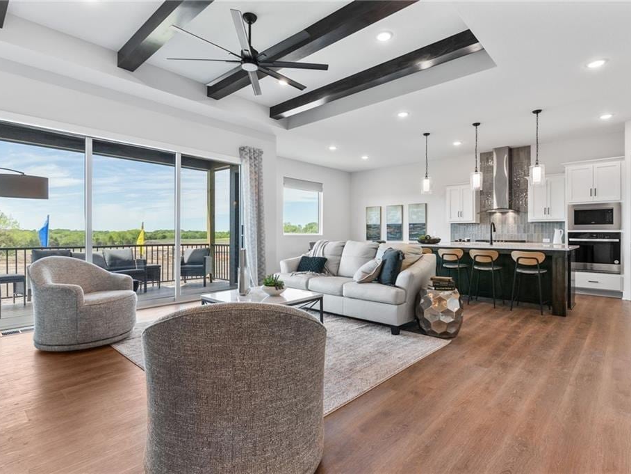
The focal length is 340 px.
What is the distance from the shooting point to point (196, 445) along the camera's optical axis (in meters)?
1.23

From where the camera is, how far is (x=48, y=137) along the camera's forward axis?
4071 millimetres

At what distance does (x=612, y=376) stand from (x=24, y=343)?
5205mm

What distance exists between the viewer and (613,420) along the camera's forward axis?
1928 mm

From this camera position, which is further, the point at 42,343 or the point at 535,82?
the point at 535,82

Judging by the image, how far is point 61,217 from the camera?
4.17 m

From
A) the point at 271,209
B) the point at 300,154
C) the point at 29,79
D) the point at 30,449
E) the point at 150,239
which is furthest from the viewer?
the point at 300,154

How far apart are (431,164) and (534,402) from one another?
22.2 ft

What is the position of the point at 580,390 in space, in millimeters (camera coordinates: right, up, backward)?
(1867, -1075, -2310)

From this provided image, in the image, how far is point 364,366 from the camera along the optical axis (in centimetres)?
275

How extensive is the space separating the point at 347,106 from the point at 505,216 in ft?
14.5

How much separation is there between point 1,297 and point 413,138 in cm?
640

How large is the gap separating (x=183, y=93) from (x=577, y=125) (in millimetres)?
6102

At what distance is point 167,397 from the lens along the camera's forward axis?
125 cm

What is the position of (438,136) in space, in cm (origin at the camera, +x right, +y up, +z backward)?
(227, 185, -610)

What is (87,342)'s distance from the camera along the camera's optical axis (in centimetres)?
317

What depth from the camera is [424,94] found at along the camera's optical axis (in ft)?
13.8

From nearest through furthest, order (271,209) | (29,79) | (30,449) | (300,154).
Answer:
(30,449)
(29,79)
(271,209)
(300,154)

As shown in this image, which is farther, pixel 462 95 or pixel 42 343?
pixel 462 95

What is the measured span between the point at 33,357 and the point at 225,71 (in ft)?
12.2

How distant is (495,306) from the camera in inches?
192

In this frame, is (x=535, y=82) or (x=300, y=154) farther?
(x=300, y=154)

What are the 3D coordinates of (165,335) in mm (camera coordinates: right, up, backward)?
(-519, -341, -1183)
